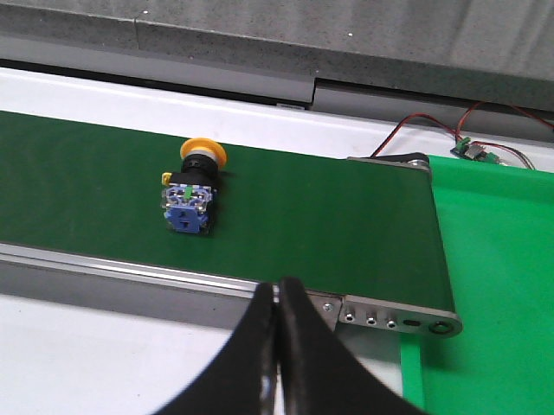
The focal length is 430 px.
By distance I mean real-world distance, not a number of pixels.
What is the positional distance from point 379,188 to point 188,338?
0.660ft

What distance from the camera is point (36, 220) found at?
0.316 metres

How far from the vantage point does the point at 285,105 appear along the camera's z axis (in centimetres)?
57.8

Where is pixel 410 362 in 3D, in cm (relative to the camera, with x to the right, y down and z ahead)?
(9.5, 11.5, 30.0)

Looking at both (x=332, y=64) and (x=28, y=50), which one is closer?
(x=332, y=64)

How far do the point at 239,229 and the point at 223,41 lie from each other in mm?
280

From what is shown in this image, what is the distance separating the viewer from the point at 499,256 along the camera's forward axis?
41.0cm

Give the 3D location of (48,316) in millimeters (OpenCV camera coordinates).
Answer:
(-178, 93, 338)

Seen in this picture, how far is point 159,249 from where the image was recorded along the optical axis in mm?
307

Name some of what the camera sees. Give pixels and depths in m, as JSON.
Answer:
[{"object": "small board", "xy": [473, 149], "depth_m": 0.514}, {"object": "green tray", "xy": [494, 285], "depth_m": 0.385}]

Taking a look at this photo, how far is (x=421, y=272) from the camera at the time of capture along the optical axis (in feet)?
1.011

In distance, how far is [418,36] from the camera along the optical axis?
1.779 ft

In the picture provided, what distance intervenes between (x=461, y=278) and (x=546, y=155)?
0.848 feet

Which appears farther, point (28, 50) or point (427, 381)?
point (28, 50)

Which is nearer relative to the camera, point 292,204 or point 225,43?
point 292,204

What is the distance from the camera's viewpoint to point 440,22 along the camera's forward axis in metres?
0.582

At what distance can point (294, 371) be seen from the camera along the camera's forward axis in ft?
0.245

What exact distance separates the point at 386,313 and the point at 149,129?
0.361m
